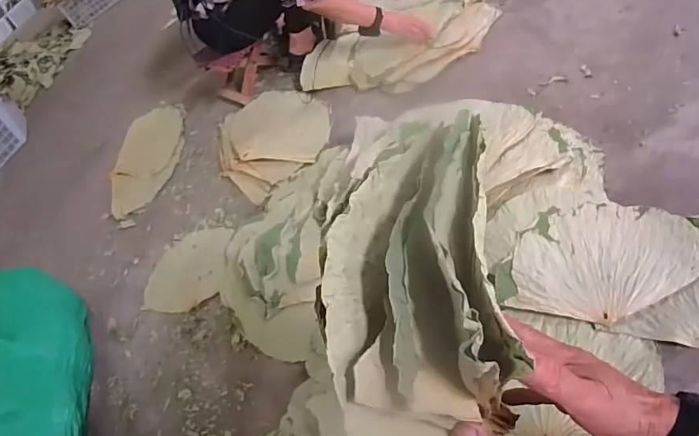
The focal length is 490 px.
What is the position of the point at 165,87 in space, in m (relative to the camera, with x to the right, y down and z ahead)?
(-0.839, -0.536, 2.031)

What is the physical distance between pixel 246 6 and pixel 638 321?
137.1cm

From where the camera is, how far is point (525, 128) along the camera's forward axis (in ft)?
3.235

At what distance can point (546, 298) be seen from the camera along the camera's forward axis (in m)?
0.801

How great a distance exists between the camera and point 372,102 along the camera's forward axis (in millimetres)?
1408

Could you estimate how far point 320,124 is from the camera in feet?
4.695

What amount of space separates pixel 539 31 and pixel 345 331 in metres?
1.257

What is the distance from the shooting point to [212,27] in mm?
1340

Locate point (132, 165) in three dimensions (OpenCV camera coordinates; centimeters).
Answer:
(-85.6, -16.0, 178.4)

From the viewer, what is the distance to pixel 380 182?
280mm

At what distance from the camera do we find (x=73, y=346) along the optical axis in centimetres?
121.2

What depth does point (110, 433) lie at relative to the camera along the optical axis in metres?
1.116

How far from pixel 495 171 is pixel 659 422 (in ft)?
2.322

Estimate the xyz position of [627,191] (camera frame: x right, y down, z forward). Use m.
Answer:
(0.545, -0.030, 0.855)

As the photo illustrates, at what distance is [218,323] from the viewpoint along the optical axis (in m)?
1.218
